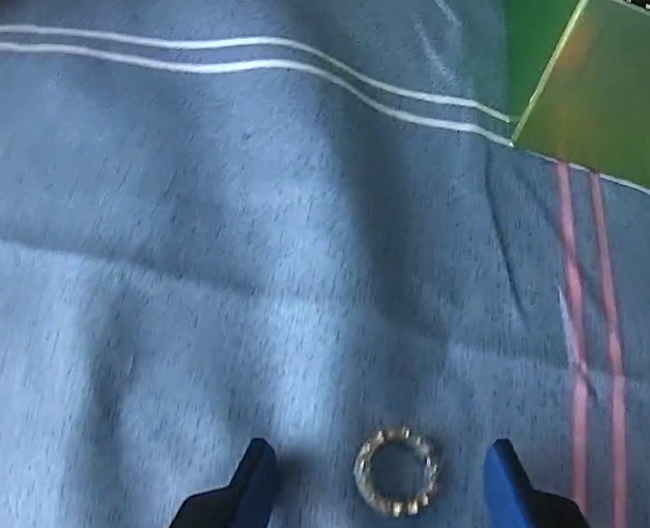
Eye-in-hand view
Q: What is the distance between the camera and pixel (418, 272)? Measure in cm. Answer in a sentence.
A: The camera depth at pixel (418, 272) is 15.3 cm.
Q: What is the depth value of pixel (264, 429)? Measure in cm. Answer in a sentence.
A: Pixel (264, 429) lies at roughly 12.8 cm from the camera.
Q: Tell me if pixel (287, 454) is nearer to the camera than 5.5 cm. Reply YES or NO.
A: NO
